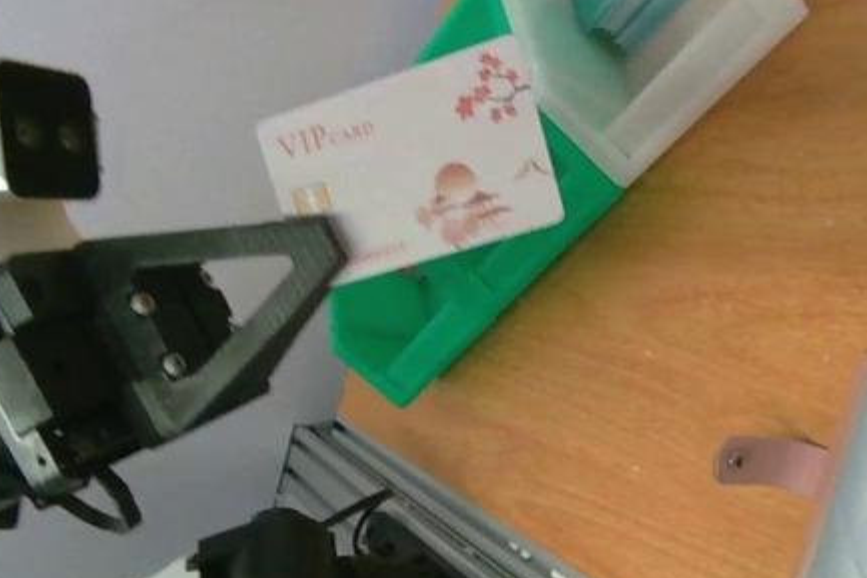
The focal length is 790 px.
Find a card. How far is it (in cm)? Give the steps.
Position in the image: (427, 159)
Endpoints: (282, 207), (540, 126)
Span in the image = √((540 - 282)² + (207 - 126)²) = 270 px
True span ≈ 8.3 cm
Distance from the camera = focal length · true span / span in the image = 790 · 8.3 / 270 = 24.3 cm
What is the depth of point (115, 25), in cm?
63.0
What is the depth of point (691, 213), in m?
0.409
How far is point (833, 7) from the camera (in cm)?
36.0
